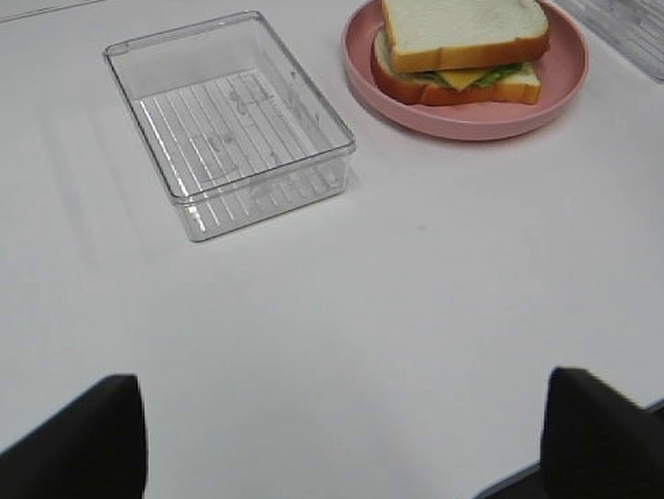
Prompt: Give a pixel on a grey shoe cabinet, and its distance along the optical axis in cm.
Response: No grey shoe cabinet visible.

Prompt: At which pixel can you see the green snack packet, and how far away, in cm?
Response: Not in frame.

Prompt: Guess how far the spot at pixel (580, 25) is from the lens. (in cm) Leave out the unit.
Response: 65

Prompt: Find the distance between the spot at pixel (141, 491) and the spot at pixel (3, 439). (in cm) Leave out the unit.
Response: 30

